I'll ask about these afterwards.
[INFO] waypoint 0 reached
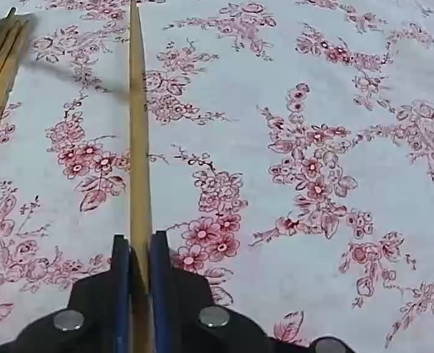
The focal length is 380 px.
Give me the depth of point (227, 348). 6.9 centimeters
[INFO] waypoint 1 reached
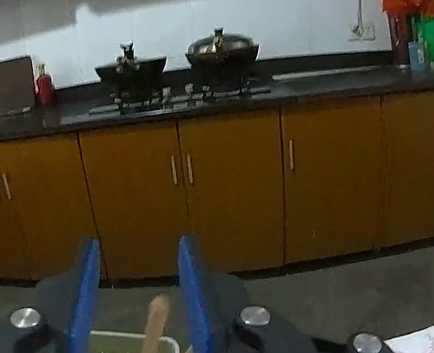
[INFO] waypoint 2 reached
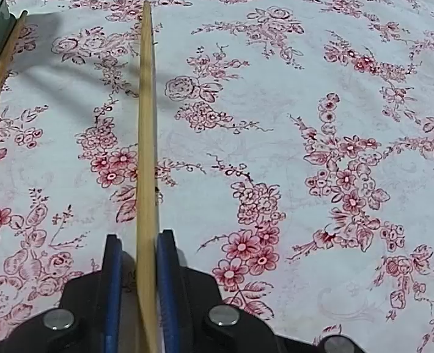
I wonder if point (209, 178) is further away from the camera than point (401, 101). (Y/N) N
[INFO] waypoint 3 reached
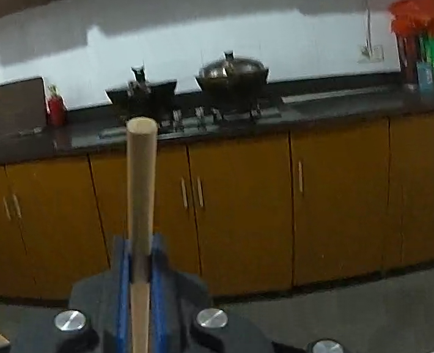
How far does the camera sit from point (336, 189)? 143.0 centimeters
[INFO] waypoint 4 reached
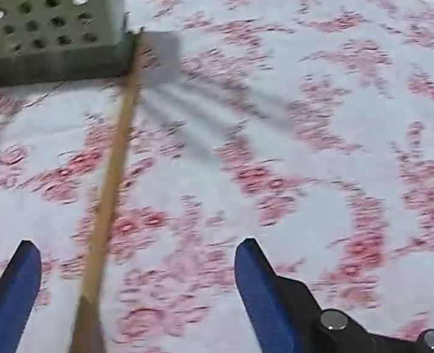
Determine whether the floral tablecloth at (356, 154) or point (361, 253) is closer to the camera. point (361, 253)
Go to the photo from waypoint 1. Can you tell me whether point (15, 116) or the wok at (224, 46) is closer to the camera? the wok at (224, 46)
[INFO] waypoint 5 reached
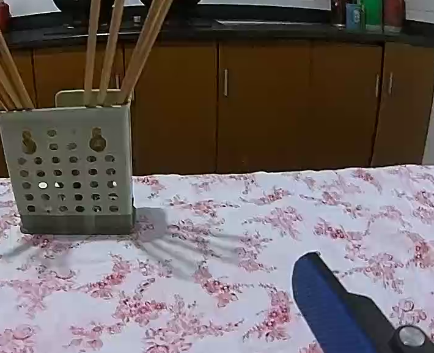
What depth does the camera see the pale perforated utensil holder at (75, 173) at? 36.1 centimeters
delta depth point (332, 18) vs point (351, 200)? 149.6 centimeters
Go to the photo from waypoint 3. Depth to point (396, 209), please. 145.7 centimeters
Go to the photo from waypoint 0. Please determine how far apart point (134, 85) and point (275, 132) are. 7.4 centimeters
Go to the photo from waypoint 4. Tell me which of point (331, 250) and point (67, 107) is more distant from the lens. point (67, 107)
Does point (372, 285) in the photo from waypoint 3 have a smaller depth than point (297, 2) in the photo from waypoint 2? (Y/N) N
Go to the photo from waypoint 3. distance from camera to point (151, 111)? 155.0 centimeters
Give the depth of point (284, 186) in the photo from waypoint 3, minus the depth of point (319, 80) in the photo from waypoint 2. 121.8 centimeters
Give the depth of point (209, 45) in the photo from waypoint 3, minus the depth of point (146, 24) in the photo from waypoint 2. 159.1 centimeters
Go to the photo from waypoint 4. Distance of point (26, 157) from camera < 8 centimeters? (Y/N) N
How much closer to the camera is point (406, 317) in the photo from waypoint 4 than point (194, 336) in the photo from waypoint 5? 13.2 centimeters
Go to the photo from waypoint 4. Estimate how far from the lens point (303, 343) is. 7.9 centimeters
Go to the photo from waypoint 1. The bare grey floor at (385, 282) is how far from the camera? 144.4 centimeters
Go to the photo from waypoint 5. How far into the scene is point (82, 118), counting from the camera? 33.1 centimeters
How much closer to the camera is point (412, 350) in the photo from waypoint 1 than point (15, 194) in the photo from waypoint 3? 102.5 centimeters
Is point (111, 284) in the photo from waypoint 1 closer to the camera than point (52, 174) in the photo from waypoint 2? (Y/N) N
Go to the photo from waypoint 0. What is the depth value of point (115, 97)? 18.3 centimeters
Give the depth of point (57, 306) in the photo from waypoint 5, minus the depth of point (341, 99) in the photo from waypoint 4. 5.5 centimeters
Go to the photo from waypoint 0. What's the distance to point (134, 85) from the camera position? 18.3 centimeters
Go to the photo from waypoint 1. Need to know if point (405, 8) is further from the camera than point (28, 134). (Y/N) Y
